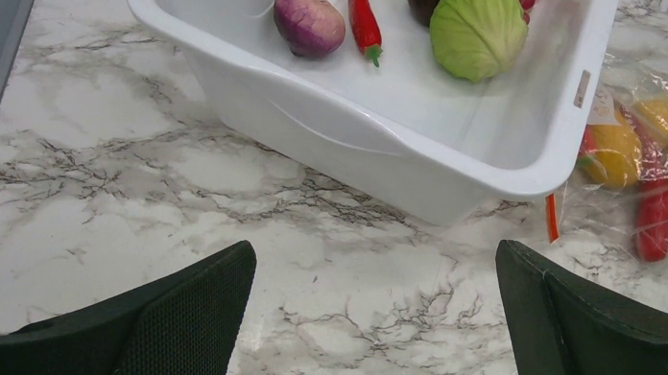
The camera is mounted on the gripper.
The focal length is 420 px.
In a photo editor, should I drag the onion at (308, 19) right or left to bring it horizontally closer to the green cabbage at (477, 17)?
right

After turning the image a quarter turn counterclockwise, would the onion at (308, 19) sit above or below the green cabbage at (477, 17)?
below

